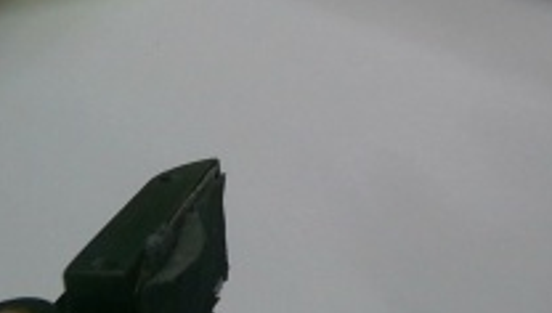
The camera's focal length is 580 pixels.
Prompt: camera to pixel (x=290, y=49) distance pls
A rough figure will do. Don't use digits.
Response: Twenty-eight centimetres

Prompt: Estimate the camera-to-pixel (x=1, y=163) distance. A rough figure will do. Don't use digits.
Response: Thirty-three centimetres

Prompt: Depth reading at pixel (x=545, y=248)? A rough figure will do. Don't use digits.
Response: Seventeen centimetres

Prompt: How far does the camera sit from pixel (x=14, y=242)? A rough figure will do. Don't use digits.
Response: Twenty-nine centimetres

